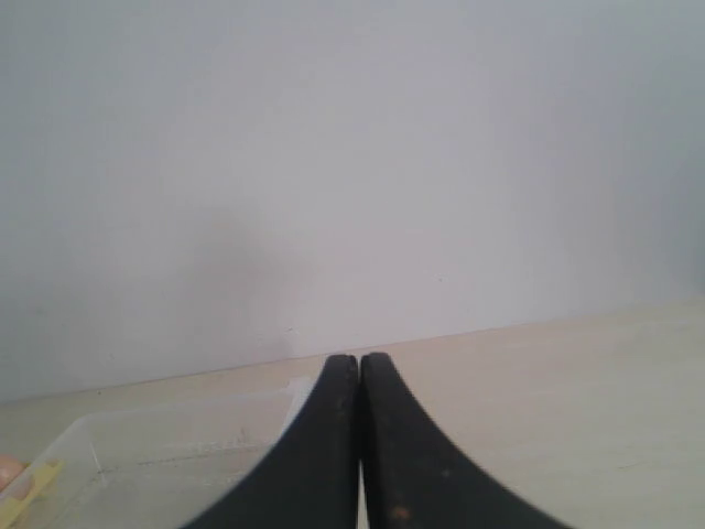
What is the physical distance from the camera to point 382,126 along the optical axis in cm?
65.3

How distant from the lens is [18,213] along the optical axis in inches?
27.13

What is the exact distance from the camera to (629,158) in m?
0.663

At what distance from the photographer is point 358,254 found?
701 millimetres

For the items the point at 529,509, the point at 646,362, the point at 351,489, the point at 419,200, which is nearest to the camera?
the point at 529,509

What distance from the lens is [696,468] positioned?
430 millimetres

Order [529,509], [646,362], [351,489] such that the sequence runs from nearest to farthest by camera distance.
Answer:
[529,509] < [351,489] < [646,362]

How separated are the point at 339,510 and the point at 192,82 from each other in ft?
2.109

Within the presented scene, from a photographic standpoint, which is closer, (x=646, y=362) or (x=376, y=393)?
(x=376, y=393)

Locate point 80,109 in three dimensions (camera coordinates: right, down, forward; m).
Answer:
(-0.320, -0.159, 0.651)

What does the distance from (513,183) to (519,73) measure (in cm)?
12.9

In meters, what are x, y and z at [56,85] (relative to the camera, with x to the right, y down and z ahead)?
(-0.344, -0.185, 0.643)

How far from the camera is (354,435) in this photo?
91 mm

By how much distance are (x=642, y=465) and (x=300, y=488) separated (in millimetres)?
470

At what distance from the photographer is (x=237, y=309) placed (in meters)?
0.724

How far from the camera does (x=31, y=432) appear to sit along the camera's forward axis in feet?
2.165

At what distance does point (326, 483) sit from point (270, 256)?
2.098ft

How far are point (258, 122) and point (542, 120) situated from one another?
1.113 ft

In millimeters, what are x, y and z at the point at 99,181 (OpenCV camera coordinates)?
(-309, -76, 675)

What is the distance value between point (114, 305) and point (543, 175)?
22.71 inches

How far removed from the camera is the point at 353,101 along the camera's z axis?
25.40 inches

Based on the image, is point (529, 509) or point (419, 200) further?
point (419, 200)

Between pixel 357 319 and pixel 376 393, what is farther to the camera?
pixel 357 319
